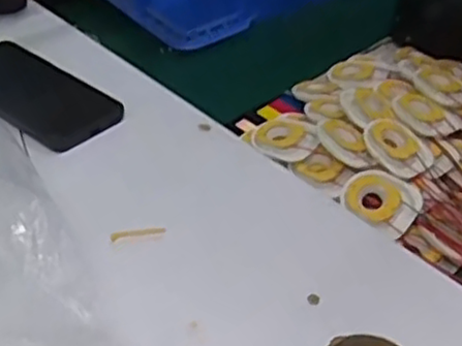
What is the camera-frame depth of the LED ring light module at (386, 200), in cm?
53.4
